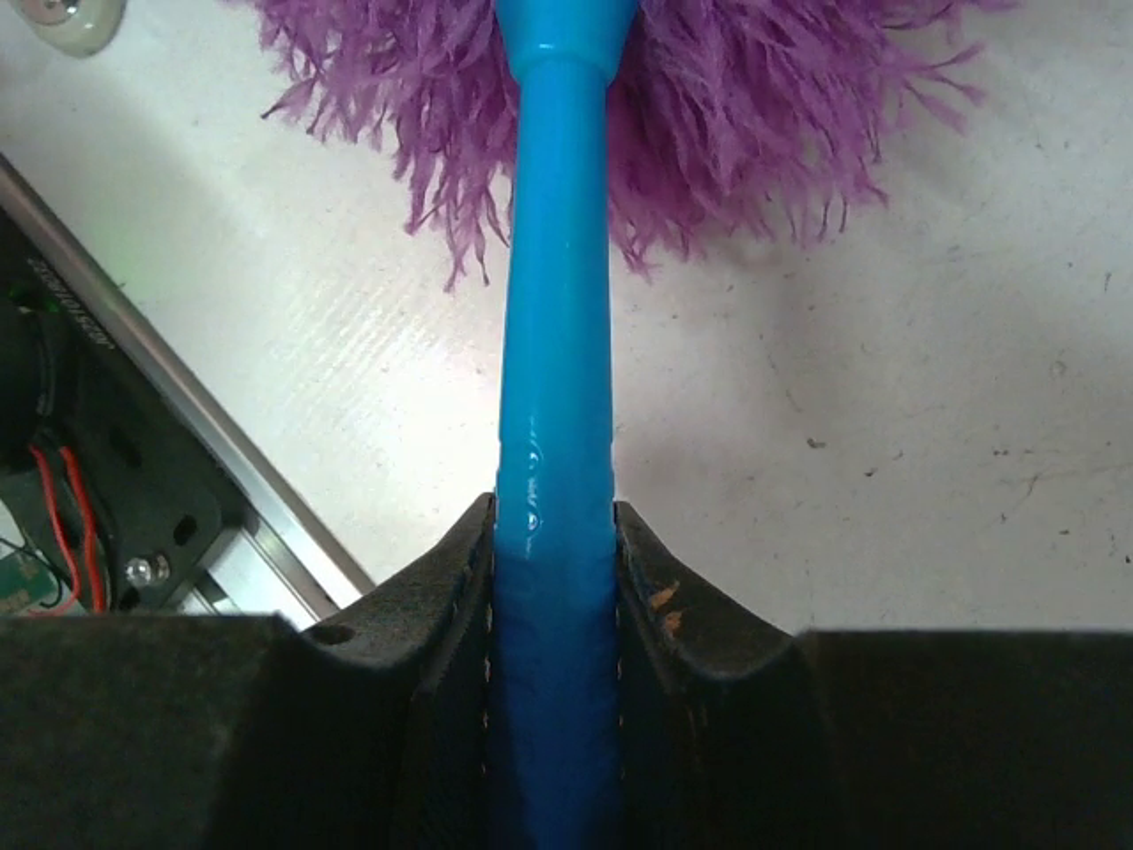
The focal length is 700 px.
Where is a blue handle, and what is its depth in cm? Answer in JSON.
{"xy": [553, 709], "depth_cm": 9.9}
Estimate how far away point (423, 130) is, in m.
0.152
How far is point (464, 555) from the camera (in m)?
0.108
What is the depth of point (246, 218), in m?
0.219
